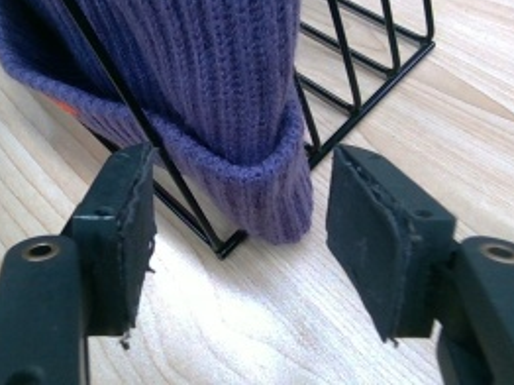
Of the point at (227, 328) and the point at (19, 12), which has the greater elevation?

the point at (19, 12)

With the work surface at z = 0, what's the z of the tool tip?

2.9 inches

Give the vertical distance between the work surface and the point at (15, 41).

1.8 inches

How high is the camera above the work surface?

6.8 inches

